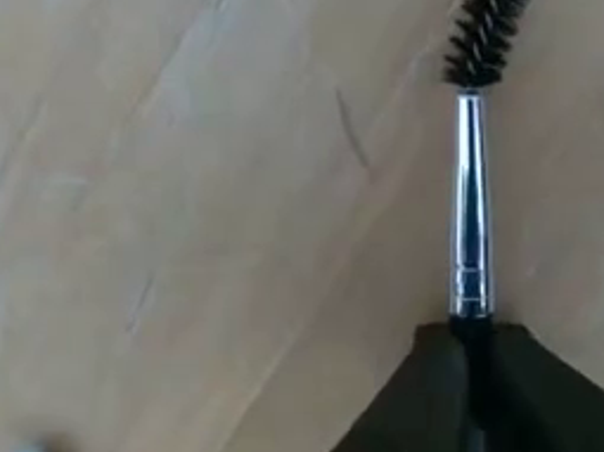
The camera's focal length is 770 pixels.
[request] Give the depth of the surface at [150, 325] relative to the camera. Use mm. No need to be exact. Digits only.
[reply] 100
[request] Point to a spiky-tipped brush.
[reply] [472, 121]
